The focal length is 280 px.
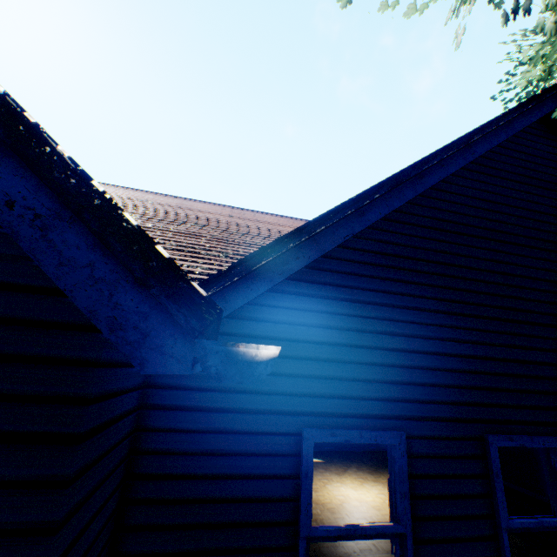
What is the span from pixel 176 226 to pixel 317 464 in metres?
9.59

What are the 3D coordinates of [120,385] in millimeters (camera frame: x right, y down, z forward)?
(-989, 673, 1744)

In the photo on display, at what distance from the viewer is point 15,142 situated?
100 centimetres

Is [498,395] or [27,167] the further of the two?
[498,395]

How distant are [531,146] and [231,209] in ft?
22.4

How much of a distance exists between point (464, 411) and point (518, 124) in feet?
13.5

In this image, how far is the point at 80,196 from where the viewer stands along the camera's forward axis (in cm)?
99

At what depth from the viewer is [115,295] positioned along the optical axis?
1.00 m

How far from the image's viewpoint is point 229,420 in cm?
245

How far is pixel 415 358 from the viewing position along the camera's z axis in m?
3.03

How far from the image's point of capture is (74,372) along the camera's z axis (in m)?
1.34

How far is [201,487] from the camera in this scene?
2264 millimetres

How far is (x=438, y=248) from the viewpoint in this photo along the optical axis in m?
3.56

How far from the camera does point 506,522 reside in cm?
268

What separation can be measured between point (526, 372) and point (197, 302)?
4.08m

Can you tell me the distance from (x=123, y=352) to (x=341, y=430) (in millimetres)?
2300

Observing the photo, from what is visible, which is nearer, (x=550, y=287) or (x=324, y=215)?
(x=324, y=215)

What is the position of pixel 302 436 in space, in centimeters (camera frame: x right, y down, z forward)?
(22, 143, 253)

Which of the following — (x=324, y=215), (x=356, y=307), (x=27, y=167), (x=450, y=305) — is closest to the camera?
(x=27, y=167)

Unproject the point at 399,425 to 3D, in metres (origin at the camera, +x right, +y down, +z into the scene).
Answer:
(1.20, 1.46, 2.77)

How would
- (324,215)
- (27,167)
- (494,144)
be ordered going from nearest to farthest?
(27,167) < (324,215) < (494,144)

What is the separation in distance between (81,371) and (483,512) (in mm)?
3714

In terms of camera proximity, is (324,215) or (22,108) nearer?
(22,108)
